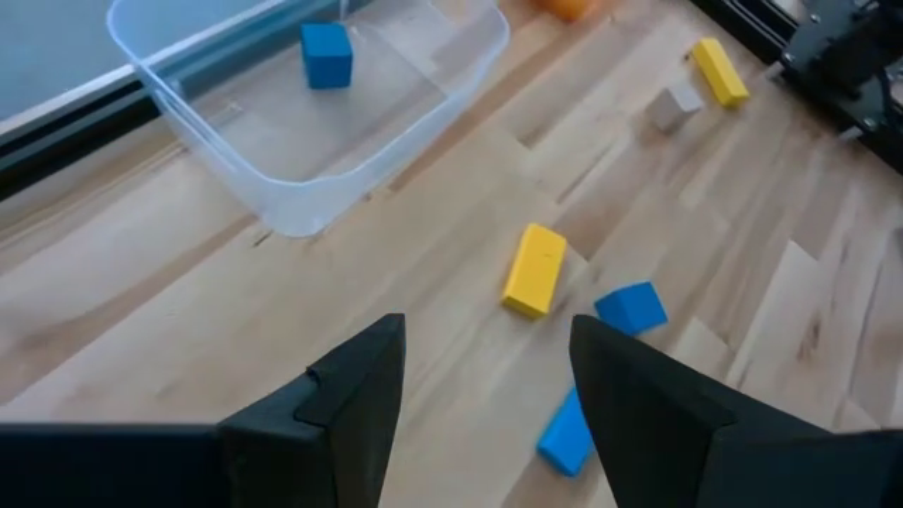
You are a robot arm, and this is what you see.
**Question:** From where this photo was taken, how far away is the yellow block seen at x=528, y=294?
[A] 29.9 centimeters
[B] 19.9 centimeters
**Answer:** [A]

**Question:** Measure the width of the yellow block seen at x=528, y=294 from the image.
[A] 6.4 centimeters
[B] 3.2 centimeters
**Answer:** [B]

**Question:** Compare the depth of the blue cube seen at x=328, y=55 and the plain wooden cube seen at x=675, y=105; which is closer to the camera?
[A] the blue cube
[B] the plain wooden cube
**Answer:** [A]

